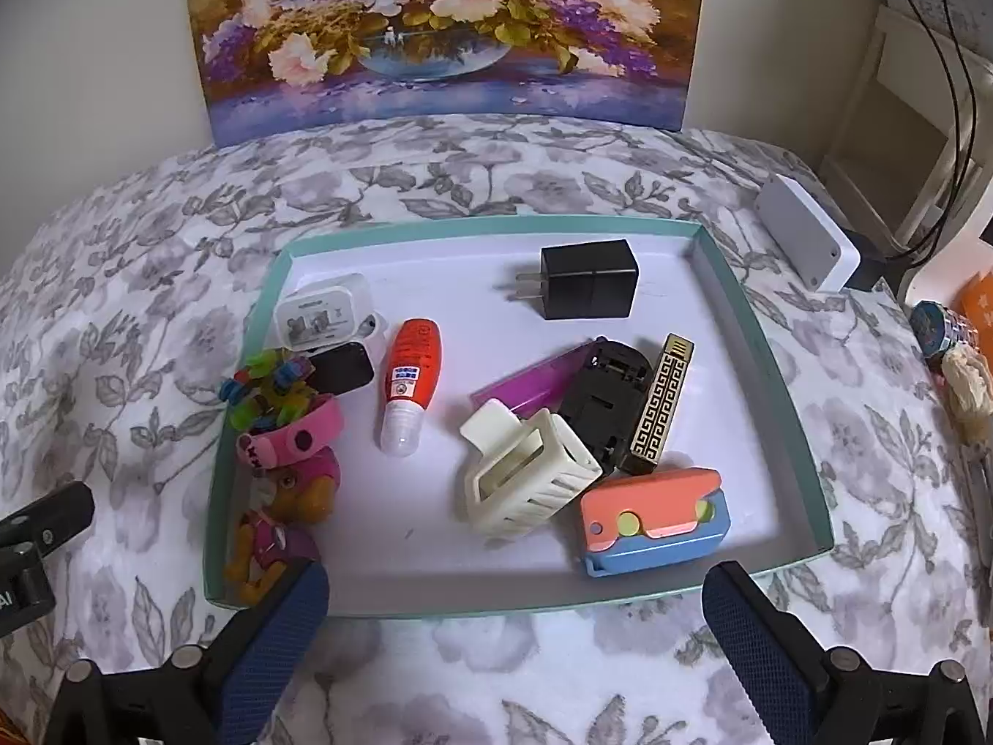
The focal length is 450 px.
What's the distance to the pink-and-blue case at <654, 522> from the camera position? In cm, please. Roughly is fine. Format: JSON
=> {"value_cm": 18}
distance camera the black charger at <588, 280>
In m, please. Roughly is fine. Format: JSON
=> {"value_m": 0.23}
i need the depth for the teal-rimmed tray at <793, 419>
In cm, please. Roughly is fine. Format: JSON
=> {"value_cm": 20}
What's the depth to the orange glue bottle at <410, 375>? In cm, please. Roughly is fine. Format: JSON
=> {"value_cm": 22}
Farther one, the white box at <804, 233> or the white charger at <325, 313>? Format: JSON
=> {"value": "white box"}
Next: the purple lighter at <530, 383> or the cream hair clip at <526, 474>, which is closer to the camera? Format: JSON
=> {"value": "cream hair clip"}
